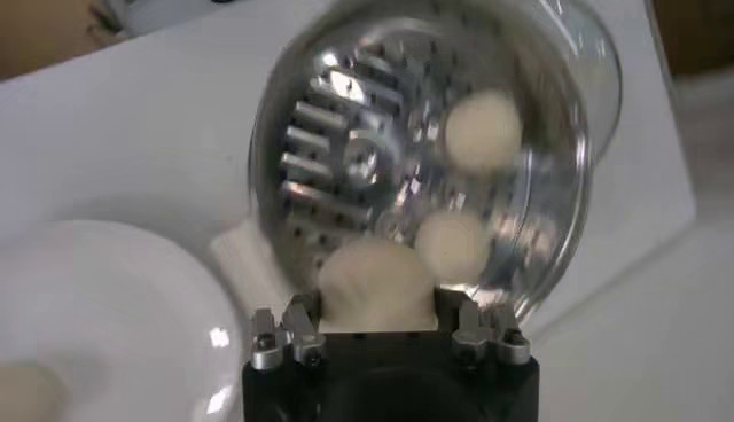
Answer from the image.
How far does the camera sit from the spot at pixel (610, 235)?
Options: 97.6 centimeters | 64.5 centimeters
64.5 centimeters
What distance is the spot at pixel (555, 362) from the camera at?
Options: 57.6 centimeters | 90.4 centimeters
57.6 centimeters
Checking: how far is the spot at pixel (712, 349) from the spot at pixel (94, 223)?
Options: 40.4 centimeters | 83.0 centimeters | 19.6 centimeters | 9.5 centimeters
83.0 centimeters
